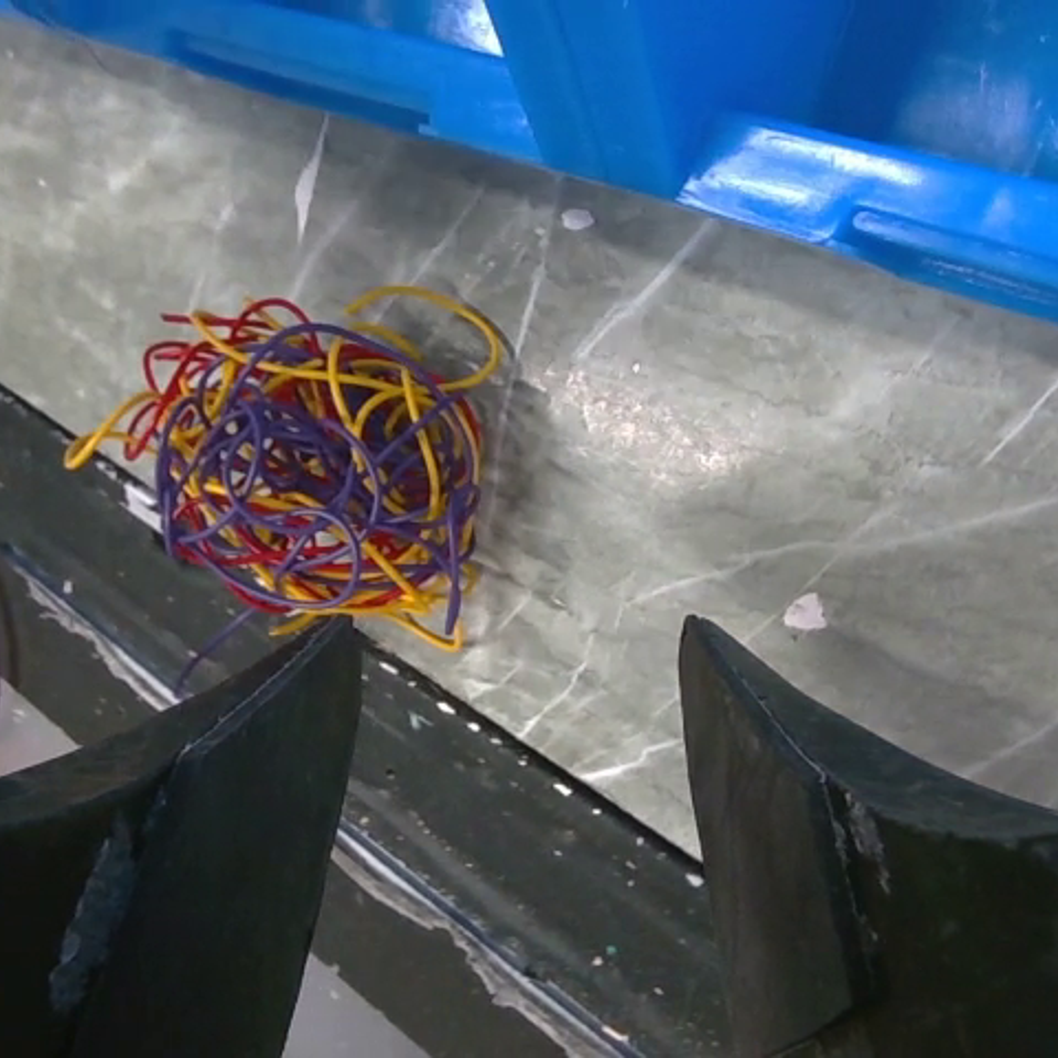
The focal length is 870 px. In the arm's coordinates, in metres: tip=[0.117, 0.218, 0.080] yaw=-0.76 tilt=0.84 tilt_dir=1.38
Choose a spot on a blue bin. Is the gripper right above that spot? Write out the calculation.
Blue bin: pixel (1030, 155)
Where the gripper would land: (682, 553)
Gap right in the picture ≈ 0.066 m
Gap up in the picture ≈ 0.082 m
Picture right, in the arm's axes = (cos(yaw), sin(yaw)) = (cos(-0.76), sin(-0.76)) = (0.725, -0.689)
Picture up, in the arm's axes = (-sin(yaw), cos(yaw)) = (0.689, 0.725)
Move = gap right · picture right + gap up · picture up = 0.066 · (0.725, -0.689) + 0.082 · (0.689, 0.725) = (0.104, 0.014) m
New position = tip + move = (0.117, 0.218) + (0.104, 0.014) = (0.221, 0.232) m
Distance to move = √(0.104² + 0.014²) = 0.105 m
Lined up (within 0.02 m)? 0.105 ≥ 0.02, so no
